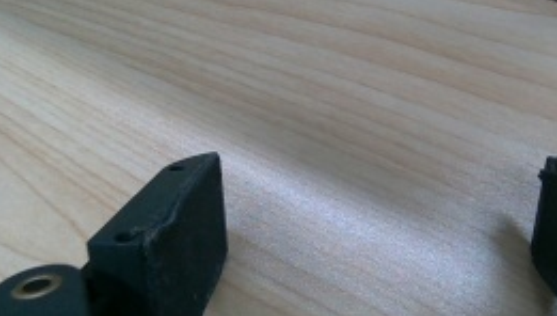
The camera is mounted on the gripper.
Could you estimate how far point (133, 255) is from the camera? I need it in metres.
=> Maybe 0.064 metres.
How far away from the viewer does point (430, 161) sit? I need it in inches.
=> Roughly 4.4 inches from the viewpoint.
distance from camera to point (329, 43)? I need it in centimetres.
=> 13.3 centimetres, roughly.
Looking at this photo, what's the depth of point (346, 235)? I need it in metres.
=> Looks like 0.104 metres.
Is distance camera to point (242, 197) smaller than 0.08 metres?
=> no
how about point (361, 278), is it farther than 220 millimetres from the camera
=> no
